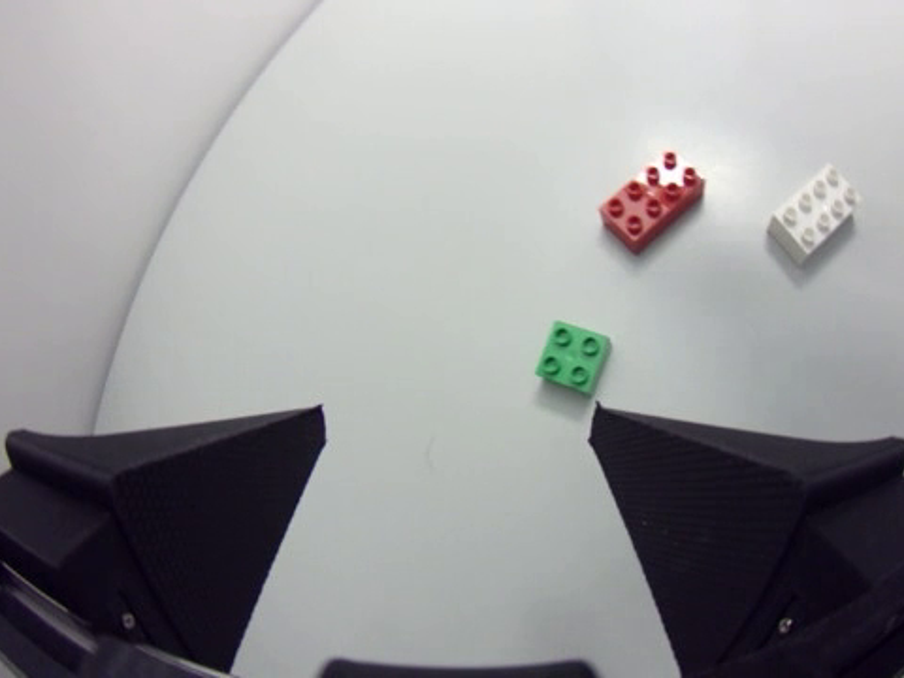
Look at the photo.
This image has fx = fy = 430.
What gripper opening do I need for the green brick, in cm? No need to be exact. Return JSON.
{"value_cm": 3}

